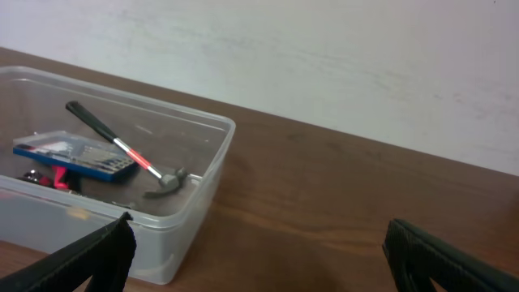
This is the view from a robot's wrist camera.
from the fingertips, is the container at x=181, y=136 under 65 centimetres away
yes
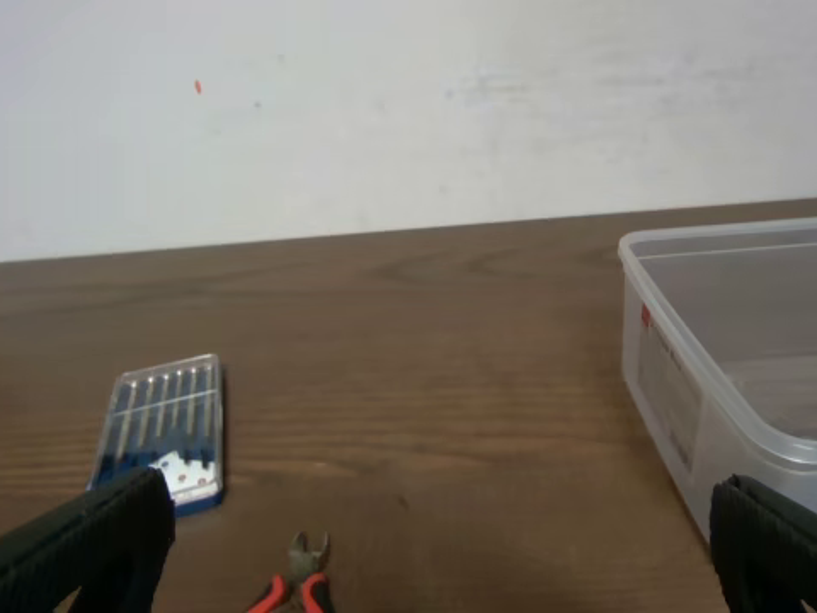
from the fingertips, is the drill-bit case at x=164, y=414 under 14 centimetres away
no
